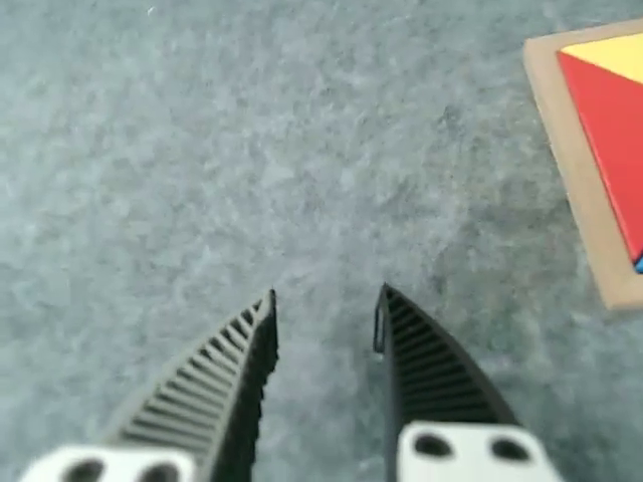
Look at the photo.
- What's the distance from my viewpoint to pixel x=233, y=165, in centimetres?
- Roughly 19.0 cm from the viewpoint.
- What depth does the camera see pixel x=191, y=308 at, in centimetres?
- Estimated at 16.8 cm.
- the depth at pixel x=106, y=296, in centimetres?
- 17.8 cm, roughly.
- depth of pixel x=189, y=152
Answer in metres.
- Maybe 0.197 m.
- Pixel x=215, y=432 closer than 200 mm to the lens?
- yes
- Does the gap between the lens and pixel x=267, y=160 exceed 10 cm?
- yes
